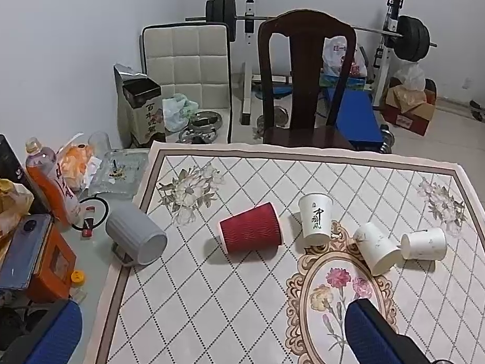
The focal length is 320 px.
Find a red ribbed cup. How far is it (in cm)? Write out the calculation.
Location: (250, 228)
Opposite edges: (223, 242), (279, 223)
Size in the image = sqrt((279 - 223)^2 + (242 - 223)^2) = 59 px
Actual size: about 10.5 cm
Distance from the camera = focal length * actual size / size in the image = 320 * 10.5 / 59 = 56.9 cm
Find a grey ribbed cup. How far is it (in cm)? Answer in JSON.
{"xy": [136, 238], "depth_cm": 55.9}
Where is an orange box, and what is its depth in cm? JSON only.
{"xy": [48, 265], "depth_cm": 50.1}
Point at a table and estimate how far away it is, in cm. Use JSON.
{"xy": [209, 348], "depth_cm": 49.1}
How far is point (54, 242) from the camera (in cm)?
53.5
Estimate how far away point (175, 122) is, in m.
1.310
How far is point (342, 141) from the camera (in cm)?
133.5
